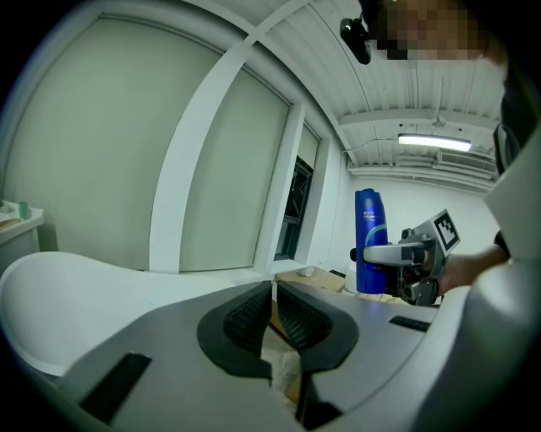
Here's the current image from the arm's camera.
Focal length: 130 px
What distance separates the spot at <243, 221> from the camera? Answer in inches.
50.4 in

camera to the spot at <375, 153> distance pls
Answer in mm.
2222 mm

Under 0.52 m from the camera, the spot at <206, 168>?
No

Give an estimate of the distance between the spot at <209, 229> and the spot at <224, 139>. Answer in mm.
814 mm

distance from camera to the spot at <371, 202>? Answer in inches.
7.3 in

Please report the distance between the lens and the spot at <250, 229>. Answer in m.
1.354 m

